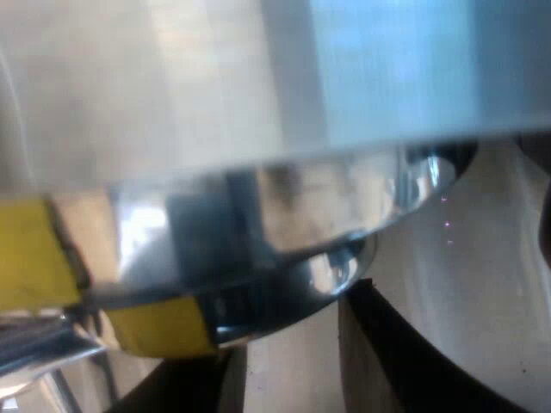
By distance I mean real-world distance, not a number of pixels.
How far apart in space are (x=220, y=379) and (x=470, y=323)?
114 mm

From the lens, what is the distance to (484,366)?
0.171 m

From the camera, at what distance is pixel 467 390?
0.226 ft

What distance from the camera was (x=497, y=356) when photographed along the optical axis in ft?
0.557

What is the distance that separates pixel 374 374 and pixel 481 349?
0.103 metres

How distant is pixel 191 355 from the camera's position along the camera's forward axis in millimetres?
82

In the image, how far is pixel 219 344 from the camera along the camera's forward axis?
0.082 m

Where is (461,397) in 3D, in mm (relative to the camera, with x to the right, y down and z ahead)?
(23, 23, 68)

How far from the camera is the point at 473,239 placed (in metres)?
0.166

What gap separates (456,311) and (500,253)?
2.3 cm

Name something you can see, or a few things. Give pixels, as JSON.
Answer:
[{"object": "measuring glass", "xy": [258, 215]}]

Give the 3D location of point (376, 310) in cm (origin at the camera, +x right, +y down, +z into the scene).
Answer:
(1.6, 1.7, 9.2)

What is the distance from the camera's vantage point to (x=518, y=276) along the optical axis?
6.49 inches

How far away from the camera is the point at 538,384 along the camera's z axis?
16.8cm
